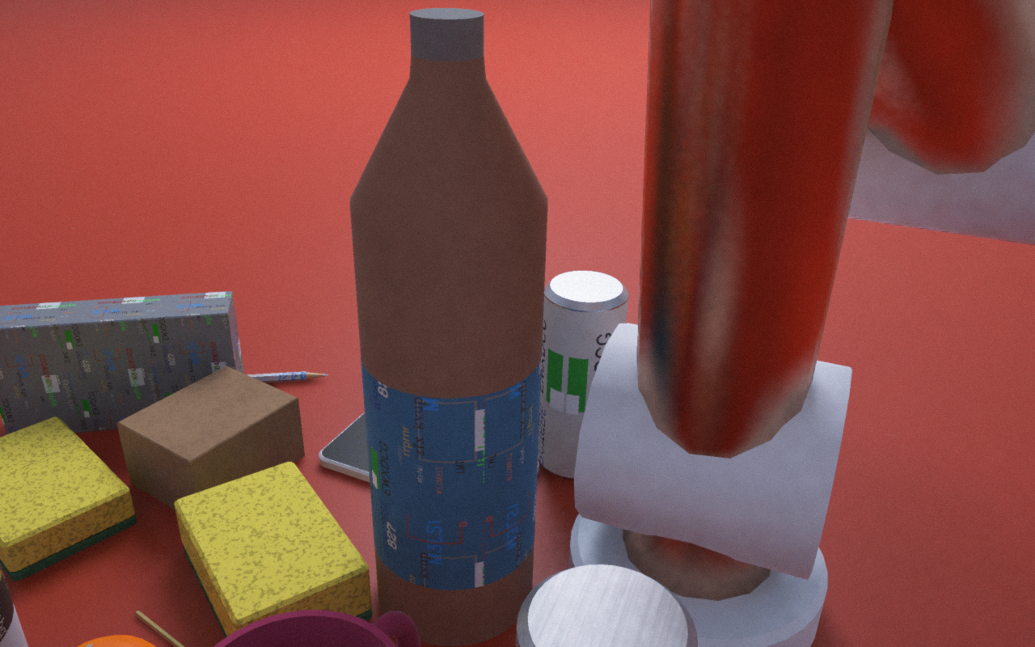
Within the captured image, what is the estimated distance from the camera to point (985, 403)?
2.222 ft

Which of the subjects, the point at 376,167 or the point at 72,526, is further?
the point at 72,526

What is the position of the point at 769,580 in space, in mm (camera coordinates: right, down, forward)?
(133, 135, 455)

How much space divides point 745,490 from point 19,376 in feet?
1.591

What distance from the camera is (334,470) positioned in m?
0.583

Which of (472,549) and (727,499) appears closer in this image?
(727,499)

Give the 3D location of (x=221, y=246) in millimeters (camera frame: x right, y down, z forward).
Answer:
(-314, -82, 919)

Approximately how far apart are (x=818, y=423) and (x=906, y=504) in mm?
229

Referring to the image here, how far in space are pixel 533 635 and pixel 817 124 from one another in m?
0.203

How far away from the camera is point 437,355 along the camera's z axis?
374 mm

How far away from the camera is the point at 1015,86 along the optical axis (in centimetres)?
34.5

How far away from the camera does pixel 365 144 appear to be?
49.64 inches

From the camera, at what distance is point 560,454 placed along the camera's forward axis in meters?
0.570

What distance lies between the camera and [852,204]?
0.428 m

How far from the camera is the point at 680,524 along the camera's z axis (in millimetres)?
413

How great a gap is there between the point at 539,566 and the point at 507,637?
57 millimetres

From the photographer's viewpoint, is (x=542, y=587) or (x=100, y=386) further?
(x=100, y=386)

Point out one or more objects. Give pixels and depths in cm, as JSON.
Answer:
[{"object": "box", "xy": [210, 435], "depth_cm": 53.4}]
